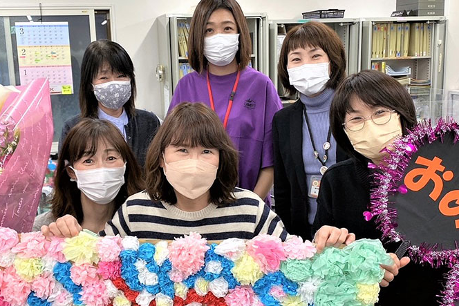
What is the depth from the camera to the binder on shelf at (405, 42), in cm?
525.4
